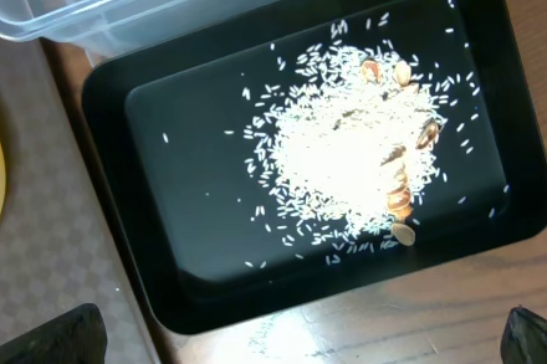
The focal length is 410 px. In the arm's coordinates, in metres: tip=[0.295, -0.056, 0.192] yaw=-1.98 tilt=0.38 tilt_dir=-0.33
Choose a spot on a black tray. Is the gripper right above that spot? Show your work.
Black tray: pixel (162, 91)
Spot straight below the gripper: (308, 227)
Offset right in the picture ≈ -0.107 m
Offset up in the picture ≈ 0.099 m
Picture right, in the arm's axes = (cos(yaw), sin(yaw)) = (cos(-1.98), sin(-1.98)) = (-0.398, -0.917)
Picture up, in the arm's axes = (-sin(yaw), cos(yaw)) = (0.917, -0.398)
Move = offset right × picture right + offset up × picture up = -0.107 × (-0.398, -0.917) + 0.099 × (0.917, -0.398) = (0.133, 0.059) m
Goal = tip + move = (0.295, -0.056) + (0.133, 0.059) = (0.428, 0.003) m
Length of the move = √(0.133² + 0.059²) = 0.145 m
Lined up (within 0.02 m)? 0.145 ≥ 0.02, so no
